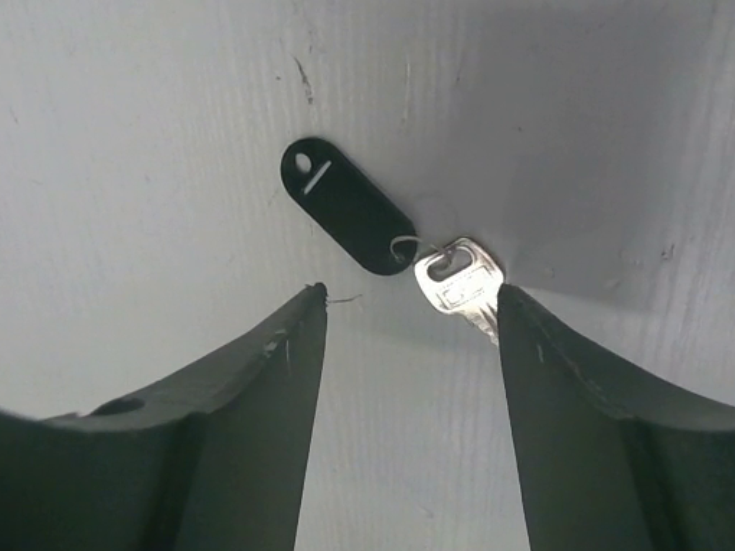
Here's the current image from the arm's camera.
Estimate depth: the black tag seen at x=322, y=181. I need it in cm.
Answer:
About 16.6 cm.
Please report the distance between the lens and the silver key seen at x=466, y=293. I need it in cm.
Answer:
16.5 cm.
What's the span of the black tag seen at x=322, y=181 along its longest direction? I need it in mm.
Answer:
Around 50 mm long.
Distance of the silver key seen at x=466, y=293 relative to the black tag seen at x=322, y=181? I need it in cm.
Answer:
About 5.4 cm, straight-line.
